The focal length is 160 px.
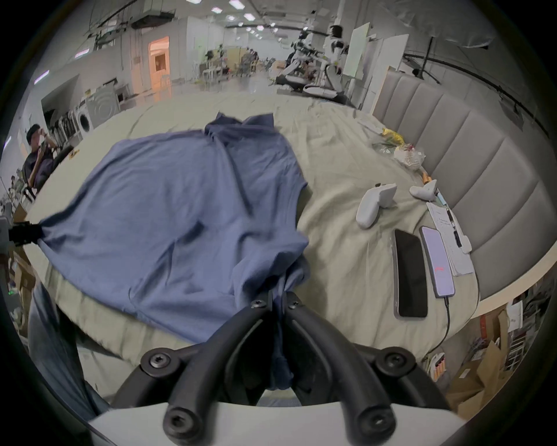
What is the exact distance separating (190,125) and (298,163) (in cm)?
39.0

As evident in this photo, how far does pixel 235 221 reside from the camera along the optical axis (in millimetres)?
230

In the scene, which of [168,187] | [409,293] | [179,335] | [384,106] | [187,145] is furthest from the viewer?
[384,106]

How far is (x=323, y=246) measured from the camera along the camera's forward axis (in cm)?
23.5

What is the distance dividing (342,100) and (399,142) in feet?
7.49

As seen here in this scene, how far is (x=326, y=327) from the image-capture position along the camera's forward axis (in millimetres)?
64

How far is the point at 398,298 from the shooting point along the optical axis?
186mm

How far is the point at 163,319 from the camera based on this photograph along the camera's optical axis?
0.458 feet

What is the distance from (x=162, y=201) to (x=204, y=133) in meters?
0.24

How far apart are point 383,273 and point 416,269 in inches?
3.14

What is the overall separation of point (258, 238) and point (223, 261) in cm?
5.5

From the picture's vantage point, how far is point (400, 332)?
0.523ft

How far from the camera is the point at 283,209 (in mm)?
259

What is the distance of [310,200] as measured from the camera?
284 mm

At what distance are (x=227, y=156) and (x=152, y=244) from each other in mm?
221

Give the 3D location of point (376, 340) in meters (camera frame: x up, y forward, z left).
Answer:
(-0.155, 0.156, -0.129)

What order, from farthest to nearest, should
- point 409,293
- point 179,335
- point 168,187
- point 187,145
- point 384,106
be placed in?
point 384,106 → point 187,145 → point 168,187 → point 409,293 → point 179,335

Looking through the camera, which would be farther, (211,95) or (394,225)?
(211,95)

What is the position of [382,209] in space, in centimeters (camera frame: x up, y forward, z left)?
(2.9, 29.4, -21.3)

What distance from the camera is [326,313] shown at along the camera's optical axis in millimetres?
179

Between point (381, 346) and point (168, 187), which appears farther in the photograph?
point (168, 187)

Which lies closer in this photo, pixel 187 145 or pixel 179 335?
pixel 179 335

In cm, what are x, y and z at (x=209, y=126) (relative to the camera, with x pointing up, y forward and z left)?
(24.5, 34.6, 17.4)
